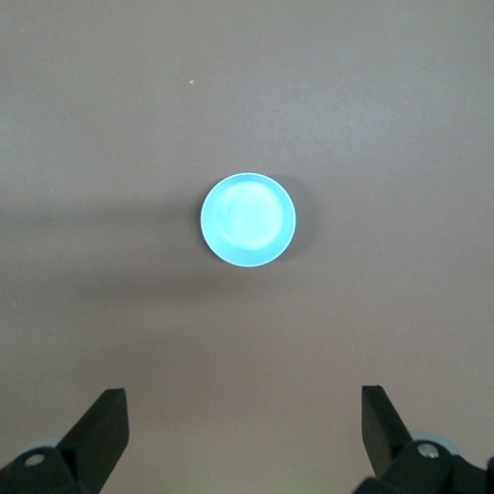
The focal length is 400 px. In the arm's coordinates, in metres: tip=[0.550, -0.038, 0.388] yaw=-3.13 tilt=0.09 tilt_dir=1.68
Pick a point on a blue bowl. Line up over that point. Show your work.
Blue bowl: at (249, 213)
Going straight down, the gripper lands at: (257, 233)
Error right in the picture: about -0.011 m
Error up in the picture: about 0.026 m
Picture right, in the arm's axes = (cos(yaw), sin(yaw)) = (cos(-3.13), sin(-3.13)) = (-1.000, -0.012)
Picture up, in the arm's axes = (-sin(yaw), cos(yaw)) = (0.012, -1.000)
Move = error right * picture right + error up * picture up = -0.011 * (-1.000, -0.012) + 0.026 * (0.012, -1.000) = (0.011, -0.026) m
New position = tip + move = (0.550, -0.038) + (0.011, -0.026) = (0.561, -0.064) m
Distance to move = sqrt(0.011^2 + (-0.026)^2) = 0.028 m
Lined up before moving (within 0.02 m)? 0.028 >= 0.02, so no
